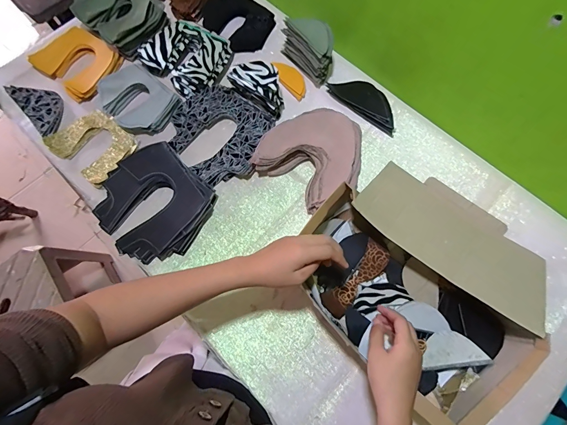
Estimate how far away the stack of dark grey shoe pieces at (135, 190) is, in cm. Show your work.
Endpoints: (117, 250), (195, 173)
Actual span ≈ 20.2 cm
Span in pixels = √((195 − 117)² + (250 − 173)²) = 110 px
Focal length ≈ 320 px
Depth = focal length × actual span / span in pixels = 320 × 20.2 / 110 = 58.8 cm
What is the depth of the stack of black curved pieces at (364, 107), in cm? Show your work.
Endpoints: (327, 83), (394, 130)
Actual span ≈ 16.8 cm
Span in pixels = √((394 − 327)² + (130 − 83)²) = 82 px
Depth = focal length × actual span / span in pixels = 320 × 16.8 / 82 = 65.6 cm
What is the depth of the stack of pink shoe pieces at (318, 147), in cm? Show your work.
Endpoints: (260, 175), (352, 120)
Actual span ≈ 20.6 cm
Span in pixels = √((352 − 260)² + (175 − 120)²) = 107 px
Depth = focal length × actual span / span in pixels = 320 × 20.6 / 107 = 61.6 cm
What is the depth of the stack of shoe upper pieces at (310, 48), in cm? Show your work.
Endpoints: (317, 19), (317, 87)
Actual span ≈ 14.2 cm
Span in pixels = 87 − 19 = 68 px
Depth = focal length × actual span / span in pixels = 320 × 14.2 / 68 = 66.8 cm
